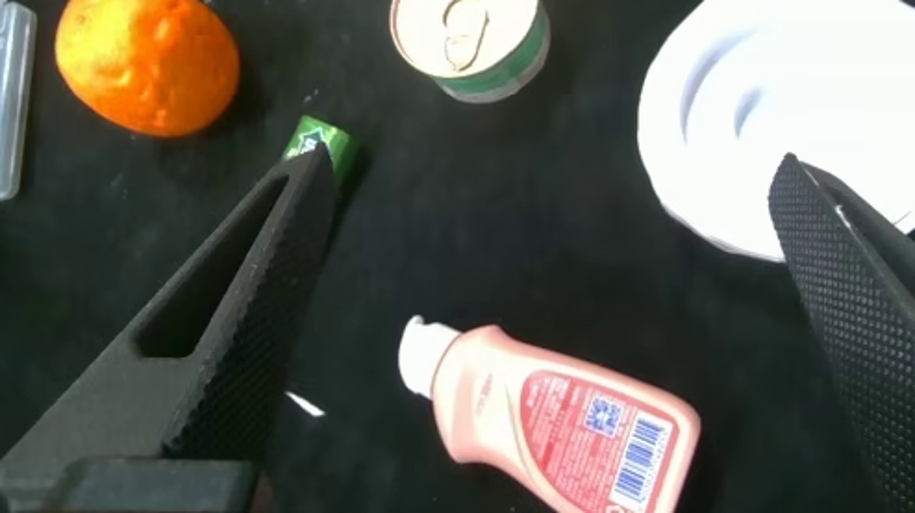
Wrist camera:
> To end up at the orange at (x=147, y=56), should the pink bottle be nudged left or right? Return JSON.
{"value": "left"}
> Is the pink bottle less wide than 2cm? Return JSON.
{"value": false}
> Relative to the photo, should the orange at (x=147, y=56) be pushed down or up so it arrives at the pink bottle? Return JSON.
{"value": "down"}
